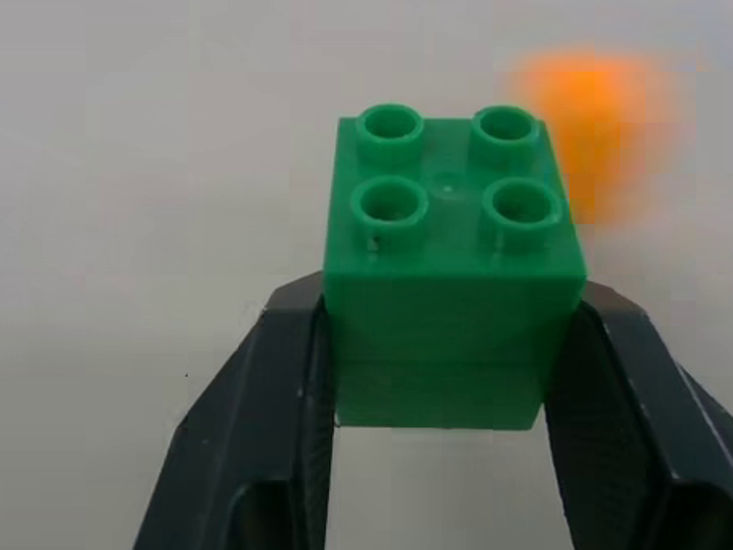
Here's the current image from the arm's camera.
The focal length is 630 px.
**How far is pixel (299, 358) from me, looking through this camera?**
It's roughly 2.8in from the lens.

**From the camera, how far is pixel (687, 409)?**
Approximately 2.5in.

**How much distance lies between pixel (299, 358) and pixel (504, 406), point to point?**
About 1.4in.

